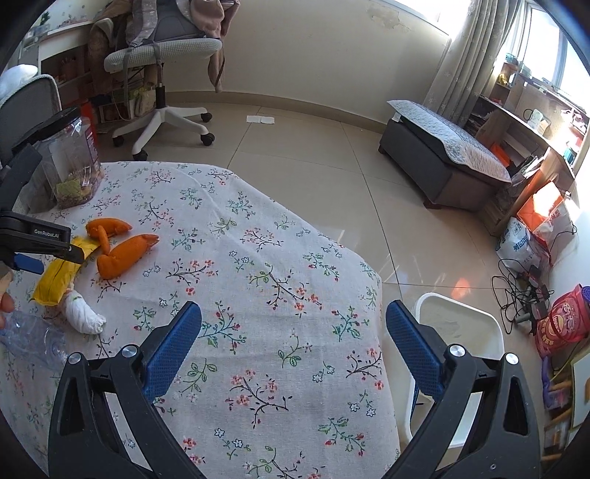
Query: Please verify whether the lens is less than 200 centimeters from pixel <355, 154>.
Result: Yes.
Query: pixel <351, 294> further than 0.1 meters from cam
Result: Yes.
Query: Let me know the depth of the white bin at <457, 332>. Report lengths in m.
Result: 0.308
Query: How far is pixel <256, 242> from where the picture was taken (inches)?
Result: 11.4
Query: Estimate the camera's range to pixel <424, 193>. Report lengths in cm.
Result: 93.3
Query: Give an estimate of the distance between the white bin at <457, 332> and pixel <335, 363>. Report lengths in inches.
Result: 11.3
